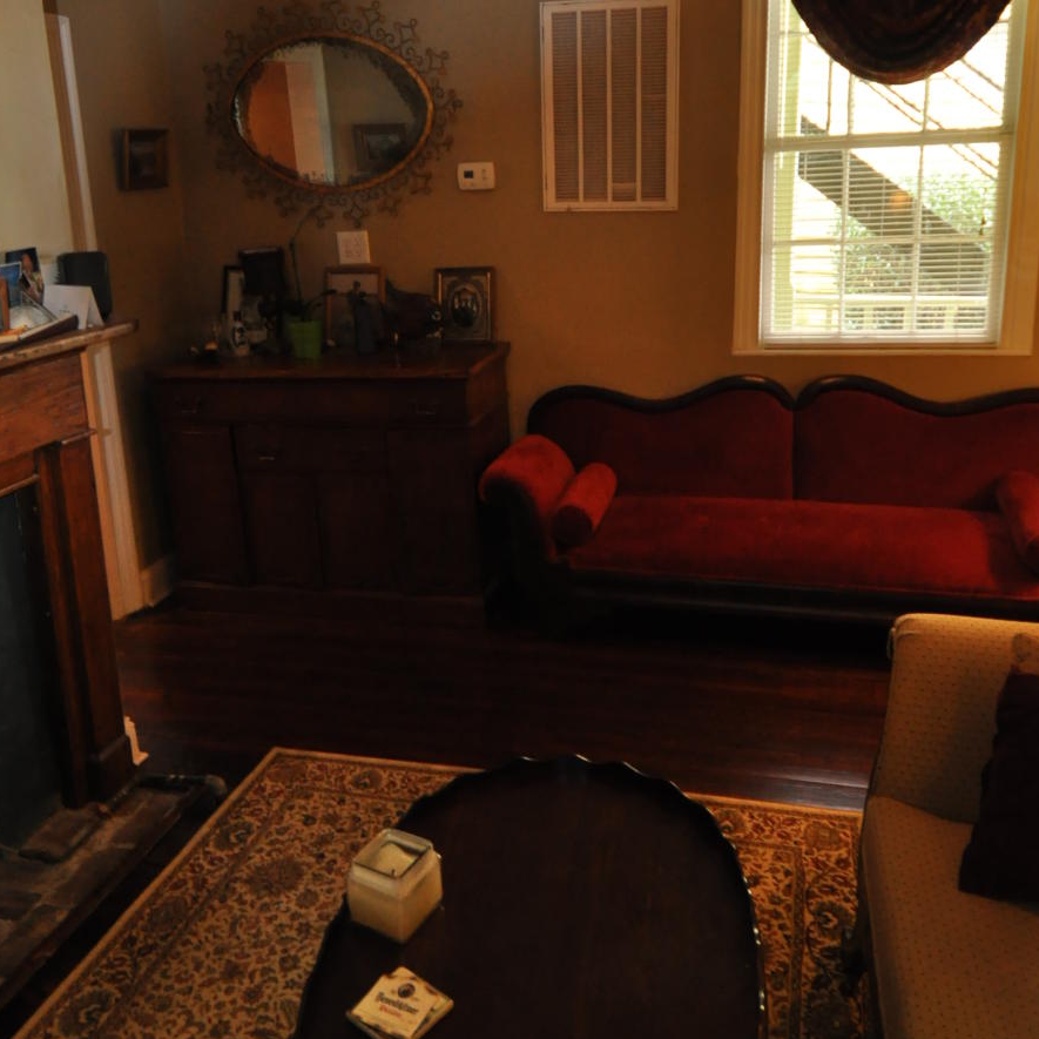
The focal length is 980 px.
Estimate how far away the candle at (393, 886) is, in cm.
138.8
